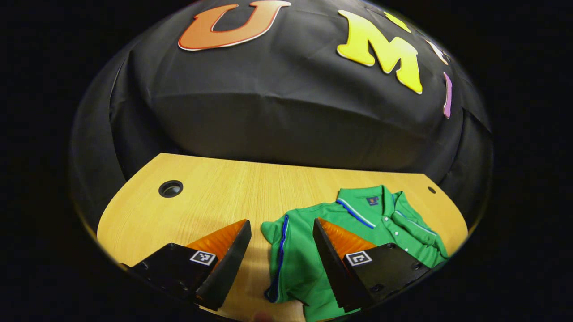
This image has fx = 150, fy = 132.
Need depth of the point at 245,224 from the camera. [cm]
About 12.7 cm from the camera.
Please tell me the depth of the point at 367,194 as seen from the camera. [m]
Approximately 0.279 m.
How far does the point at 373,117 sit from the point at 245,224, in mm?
Close to 375 mm.
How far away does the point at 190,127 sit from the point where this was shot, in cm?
The point at 190,127 sits about 28.1 cm away.
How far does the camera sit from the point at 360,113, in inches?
Approximately 11.6 in.
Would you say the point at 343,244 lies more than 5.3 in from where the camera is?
No.
